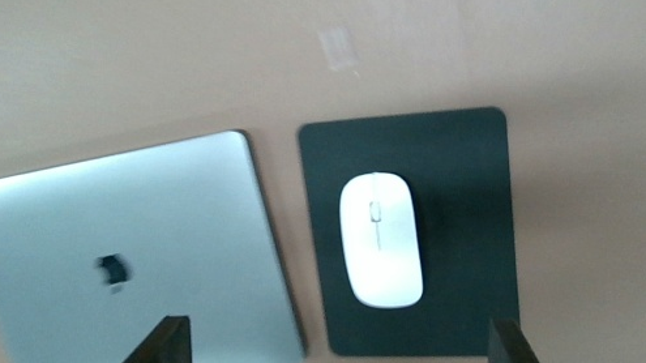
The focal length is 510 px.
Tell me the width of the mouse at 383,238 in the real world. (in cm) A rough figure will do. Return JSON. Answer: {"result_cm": 6}
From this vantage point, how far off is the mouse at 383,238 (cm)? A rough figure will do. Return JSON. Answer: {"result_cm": 40}
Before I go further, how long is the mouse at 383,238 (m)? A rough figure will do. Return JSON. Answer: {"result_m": 0.11}
